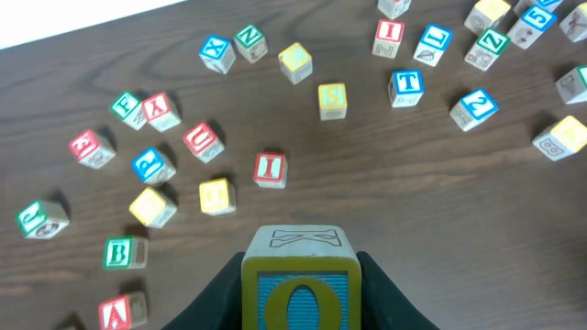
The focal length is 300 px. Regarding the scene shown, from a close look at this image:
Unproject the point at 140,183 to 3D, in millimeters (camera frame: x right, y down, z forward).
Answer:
(-186, 22, 357)

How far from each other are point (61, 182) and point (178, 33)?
0.247 meters

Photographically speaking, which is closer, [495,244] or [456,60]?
[495,244]

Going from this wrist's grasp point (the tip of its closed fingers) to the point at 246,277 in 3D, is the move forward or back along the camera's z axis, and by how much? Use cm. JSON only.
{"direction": "back", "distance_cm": 2.0}

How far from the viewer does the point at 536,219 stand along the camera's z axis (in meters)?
0.306

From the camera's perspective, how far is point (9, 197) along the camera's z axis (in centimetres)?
36.7

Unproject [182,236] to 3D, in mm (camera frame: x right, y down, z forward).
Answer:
(-128, 81, 334)

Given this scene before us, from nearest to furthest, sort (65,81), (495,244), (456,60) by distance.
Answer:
(495,244)
(456,60)
(65,81)

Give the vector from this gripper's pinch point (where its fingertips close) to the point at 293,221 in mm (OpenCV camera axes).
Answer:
(-2, 28, 233)

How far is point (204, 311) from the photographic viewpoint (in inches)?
2.50

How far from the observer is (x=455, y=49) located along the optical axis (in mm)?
370

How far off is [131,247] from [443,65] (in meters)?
0.413

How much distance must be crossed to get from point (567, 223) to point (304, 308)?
0.359 meters

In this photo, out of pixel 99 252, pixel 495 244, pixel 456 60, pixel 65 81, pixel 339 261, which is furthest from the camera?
pixel 65 81

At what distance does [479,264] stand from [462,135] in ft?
0.461

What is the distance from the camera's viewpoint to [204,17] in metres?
0.420

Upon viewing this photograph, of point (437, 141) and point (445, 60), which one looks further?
point (445, 60)

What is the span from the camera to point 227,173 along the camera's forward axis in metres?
0.350

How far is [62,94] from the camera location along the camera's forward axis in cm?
40.5

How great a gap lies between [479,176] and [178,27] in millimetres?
432

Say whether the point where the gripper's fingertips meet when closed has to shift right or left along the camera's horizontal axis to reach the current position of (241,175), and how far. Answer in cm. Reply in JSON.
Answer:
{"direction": "left", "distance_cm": 6.2}

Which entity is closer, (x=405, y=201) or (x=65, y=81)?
(x=405, y=201)

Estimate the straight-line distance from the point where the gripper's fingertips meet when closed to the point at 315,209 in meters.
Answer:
0.236

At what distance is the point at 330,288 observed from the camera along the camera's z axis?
73mm

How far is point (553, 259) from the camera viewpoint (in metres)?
0.294

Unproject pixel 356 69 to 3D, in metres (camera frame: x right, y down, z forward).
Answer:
(0.077, -0.121, 0.375)

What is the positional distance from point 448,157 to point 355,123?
11.0 cm
